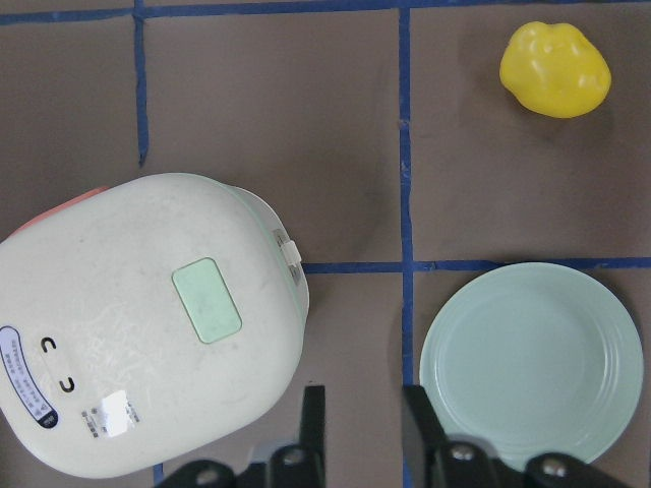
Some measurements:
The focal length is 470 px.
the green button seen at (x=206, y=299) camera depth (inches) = 10.3
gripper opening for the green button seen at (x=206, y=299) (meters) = 0.026
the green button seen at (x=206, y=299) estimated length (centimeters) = 4.4
